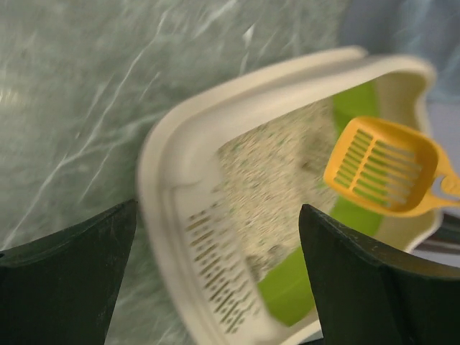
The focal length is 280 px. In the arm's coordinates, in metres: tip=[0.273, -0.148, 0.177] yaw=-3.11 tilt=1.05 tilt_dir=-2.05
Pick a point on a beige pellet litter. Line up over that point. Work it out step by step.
Beige pellet litter: pixel (274, 164)
Where the gripper would land: (162, 196)
Gap right in the image ≈ 0.182 m
Gap up in the image ≈ 0.025 m
Image right, in the arm's axes = (cos(yaw), sin(yaw)) = (cos(-3.11), sin(-3.11)) = (-1.000, -0.032)
Image up, in the arm's axes = (-sin(yaw), cos(yaw)) = (0.032, -1.000)
Move = gap right · image right + gap up · image up = 0.182 · (-1.000, -0.032) + 0.025 · (0.032, -1.000) = (-0.181, -0.031) m
New position = tip + move = (0.273, -0.148) + (-0.181, -0.031) = (0.092, -0.179) m
Distance to move = √((-0.181)² + (-0.031)²) = 0.184 m
Already lined up (within 0.02 m)? 0.184 ≥ 0.02, so no
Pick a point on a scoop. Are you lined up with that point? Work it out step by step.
Scoop: pixel (385, 167)
Where the gripper would land: (162, 196)
Gap right in the image ≈ 0.267 m
Gap up in the image ≈ 0.024 m
Image right, in the arm's axes = (cos(yaw), sin(yaw)) = (cos(-3.11), sin(-3.11)) = (-1.000, -0.032)
Image up, in the arm's axes = (-sin(yaw), cos(yaw)) = (0.032, -1.000)
Move = gap right · image right + gap up · image up = 0.267 · (-1.000, -0.032) + 0.024 · (0.032, -1.000) = (-0.266, -0.033) m
New position = tip + move = (0.273, -0.148) + (-0.266, -0.033) = (0.007, -0.181) m
Distance to move = √((-0.266)² + (-0.033)²) = 0.268 m
Lined up (within 0.02 m)? 0.268 ≥ 0.02, so no
